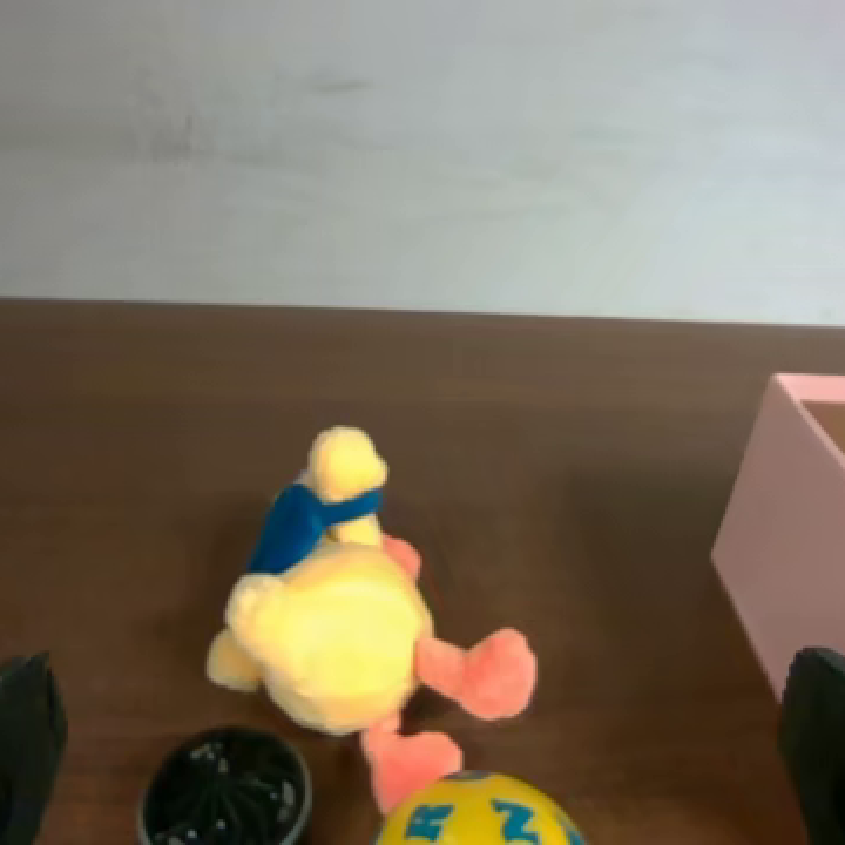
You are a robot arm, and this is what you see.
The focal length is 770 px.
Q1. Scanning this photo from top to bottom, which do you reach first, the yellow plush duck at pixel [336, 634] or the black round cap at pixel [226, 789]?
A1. the yellow plush duck

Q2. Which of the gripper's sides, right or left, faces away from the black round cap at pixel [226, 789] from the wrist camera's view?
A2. right

